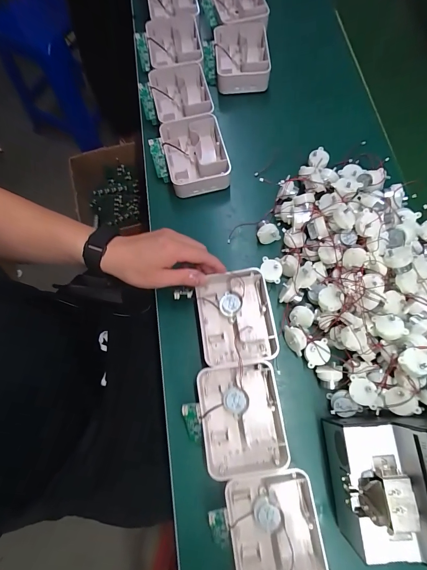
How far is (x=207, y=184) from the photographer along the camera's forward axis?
49.4 cm

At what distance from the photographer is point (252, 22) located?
0.579m

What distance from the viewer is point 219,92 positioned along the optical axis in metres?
0.594

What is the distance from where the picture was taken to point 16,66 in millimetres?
1192

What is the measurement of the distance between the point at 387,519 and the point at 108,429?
394 millimetres

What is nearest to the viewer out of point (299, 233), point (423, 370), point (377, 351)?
point (423, 370)

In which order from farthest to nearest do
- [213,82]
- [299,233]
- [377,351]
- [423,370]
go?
[213,82], [299,233], [377,351], [423,370]

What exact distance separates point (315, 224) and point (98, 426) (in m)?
0.456

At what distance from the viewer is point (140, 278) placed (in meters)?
0.376

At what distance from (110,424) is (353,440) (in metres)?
0.366

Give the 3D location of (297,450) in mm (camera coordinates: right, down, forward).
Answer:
(113, 223, 401)

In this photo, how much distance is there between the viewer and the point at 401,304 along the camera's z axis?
39.6 centimetres

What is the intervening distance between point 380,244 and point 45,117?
1.457 m

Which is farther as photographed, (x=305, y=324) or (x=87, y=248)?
(x=305, y=324)

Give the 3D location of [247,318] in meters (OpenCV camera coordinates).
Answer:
(0.050, 0.049, 0.442)

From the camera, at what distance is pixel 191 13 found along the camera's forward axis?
612mm

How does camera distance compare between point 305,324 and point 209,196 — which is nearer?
point 305,324

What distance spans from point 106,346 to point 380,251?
1.540 feet

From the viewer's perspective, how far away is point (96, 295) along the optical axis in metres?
0.414

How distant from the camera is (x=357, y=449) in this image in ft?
1.043

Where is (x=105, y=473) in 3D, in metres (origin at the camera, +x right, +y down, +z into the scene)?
(-0.164, 0.286, 0.457)

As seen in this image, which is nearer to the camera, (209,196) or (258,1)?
(209,196)

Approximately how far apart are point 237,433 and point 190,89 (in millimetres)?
600
